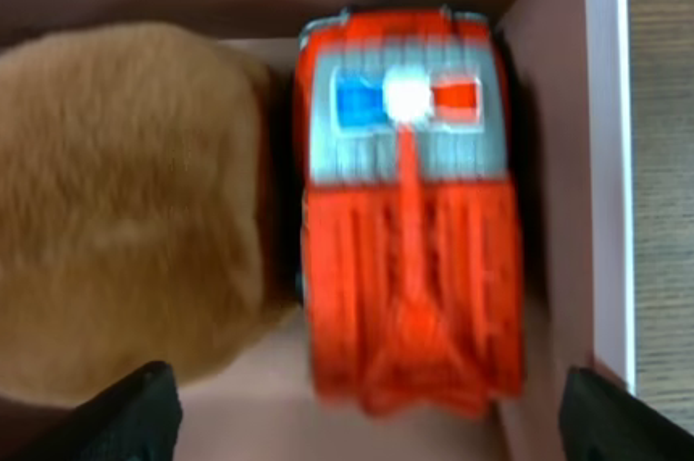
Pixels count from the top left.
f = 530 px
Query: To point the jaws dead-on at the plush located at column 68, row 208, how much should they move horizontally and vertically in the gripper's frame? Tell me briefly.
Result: Move the gripper 5.8cm to the left and 2.7cm up.
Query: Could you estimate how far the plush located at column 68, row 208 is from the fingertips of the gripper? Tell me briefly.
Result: It's 6.7cm.
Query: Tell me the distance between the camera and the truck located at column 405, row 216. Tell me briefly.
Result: Roughly 10.8cm.
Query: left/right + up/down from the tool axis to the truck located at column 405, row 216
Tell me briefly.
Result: Go 0.8cm to the right and 2.3cm up.
